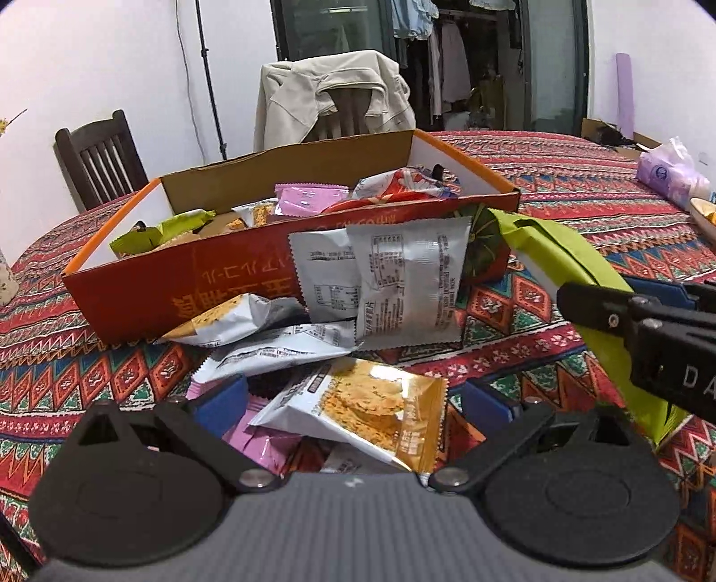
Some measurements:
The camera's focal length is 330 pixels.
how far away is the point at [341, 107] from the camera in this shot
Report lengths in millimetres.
1049mm
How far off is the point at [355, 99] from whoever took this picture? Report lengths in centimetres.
103.6cm
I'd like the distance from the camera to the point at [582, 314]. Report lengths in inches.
4.6in
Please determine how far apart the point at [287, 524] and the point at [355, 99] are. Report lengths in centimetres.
123.7cm
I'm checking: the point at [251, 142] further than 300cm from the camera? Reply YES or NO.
NO
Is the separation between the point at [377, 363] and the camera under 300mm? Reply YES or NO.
YES
